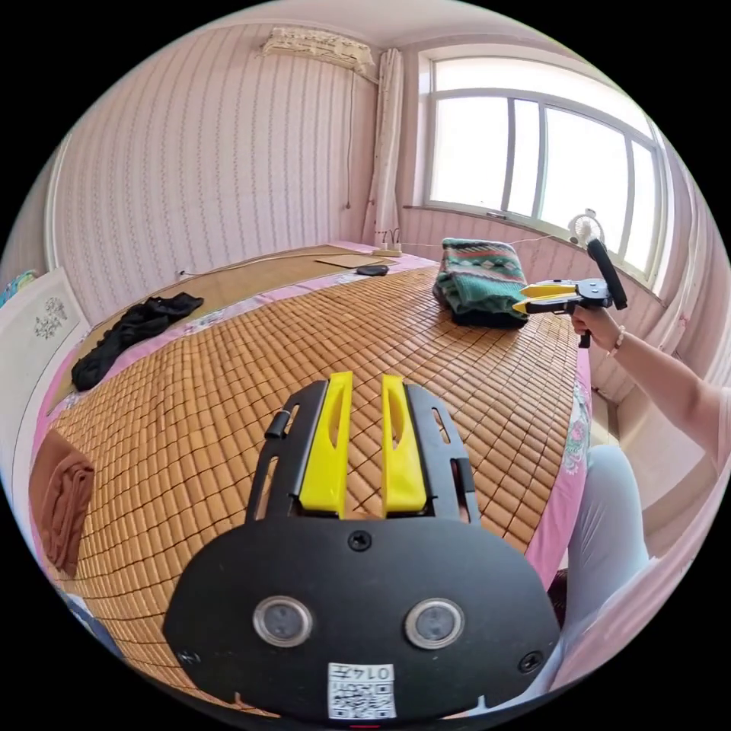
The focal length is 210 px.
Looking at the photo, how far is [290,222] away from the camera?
1.741 m

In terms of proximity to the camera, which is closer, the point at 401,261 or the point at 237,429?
the point at 237,429

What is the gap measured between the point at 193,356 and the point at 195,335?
160 millimetres

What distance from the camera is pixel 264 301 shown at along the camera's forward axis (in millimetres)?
850

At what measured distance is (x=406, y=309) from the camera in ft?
2.598

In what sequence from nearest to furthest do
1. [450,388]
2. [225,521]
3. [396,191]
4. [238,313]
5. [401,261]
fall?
[225,521]
[450,388]
[238,313]
[401,261]
[396,191]

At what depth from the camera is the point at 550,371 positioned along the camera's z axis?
1.724 feet

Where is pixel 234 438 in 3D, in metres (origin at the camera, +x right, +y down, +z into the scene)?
(-0.254, 0.126, 0.353)

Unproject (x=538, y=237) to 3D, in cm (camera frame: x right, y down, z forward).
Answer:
(147.6, -116.7, 126.1)

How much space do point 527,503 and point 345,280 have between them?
1117mm

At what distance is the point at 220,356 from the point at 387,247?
1609 millimetres

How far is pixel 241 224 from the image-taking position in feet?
4.738

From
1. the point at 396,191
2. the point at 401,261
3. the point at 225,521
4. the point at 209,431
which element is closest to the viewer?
the point at 225,521

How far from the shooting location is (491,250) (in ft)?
2.314

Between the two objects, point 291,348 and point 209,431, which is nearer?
point 209,431

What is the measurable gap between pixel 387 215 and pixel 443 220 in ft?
2.047

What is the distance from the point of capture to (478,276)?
0.666 metres

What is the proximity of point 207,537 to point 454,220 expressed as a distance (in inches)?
103.27

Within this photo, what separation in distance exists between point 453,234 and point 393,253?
85.2cm

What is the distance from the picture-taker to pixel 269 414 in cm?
40.5

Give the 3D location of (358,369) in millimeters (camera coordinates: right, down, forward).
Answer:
(-22, -8, 523)

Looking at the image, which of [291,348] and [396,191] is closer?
[291,348]

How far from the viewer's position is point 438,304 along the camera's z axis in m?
0.856
